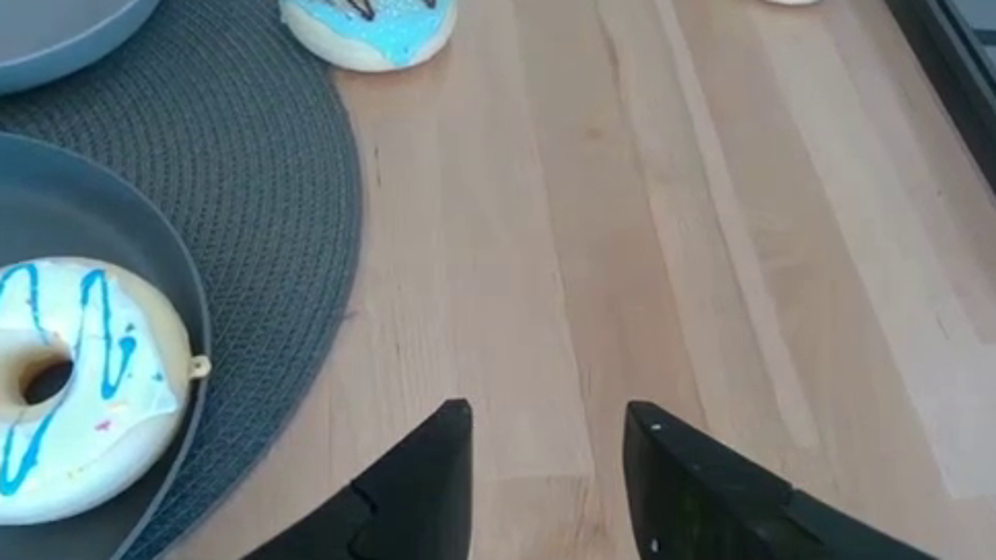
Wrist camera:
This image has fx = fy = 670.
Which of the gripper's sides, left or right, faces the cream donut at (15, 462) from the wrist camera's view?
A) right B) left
B) left
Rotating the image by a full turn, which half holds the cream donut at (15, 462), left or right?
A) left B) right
A) left
